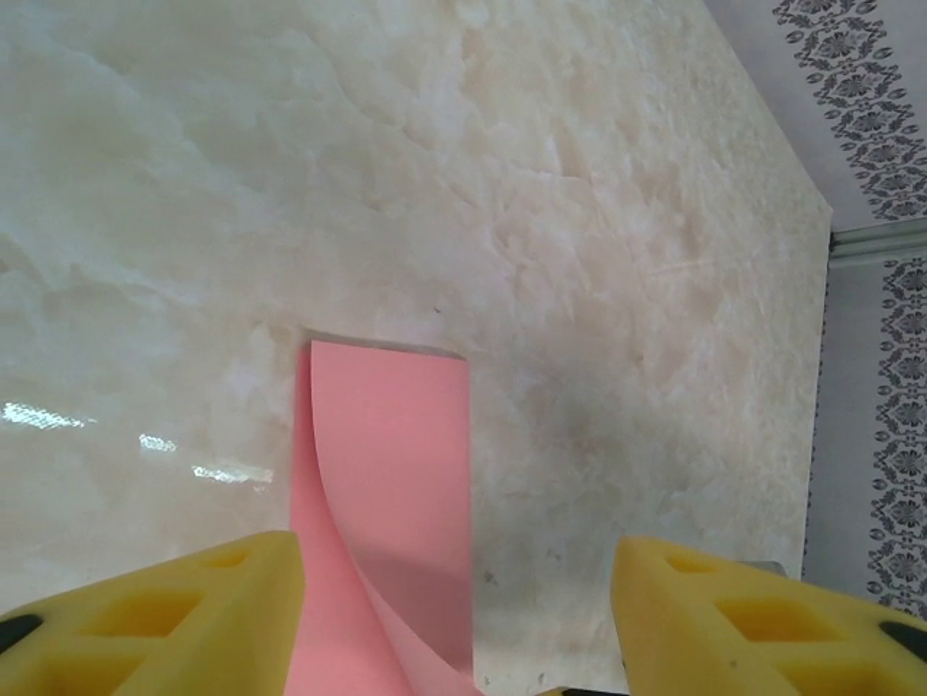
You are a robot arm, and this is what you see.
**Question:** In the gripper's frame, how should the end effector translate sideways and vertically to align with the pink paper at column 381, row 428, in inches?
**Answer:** It's 1.4 in left and 2.9 in down in the gripper's frame.

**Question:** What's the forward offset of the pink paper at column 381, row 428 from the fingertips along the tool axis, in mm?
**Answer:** Approximately 151 mm.

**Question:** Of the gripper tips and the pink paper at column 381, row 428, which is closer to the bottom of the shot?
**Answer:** The gripper tips are closer to the bottom edge than the pink paper at column 381, row 428.

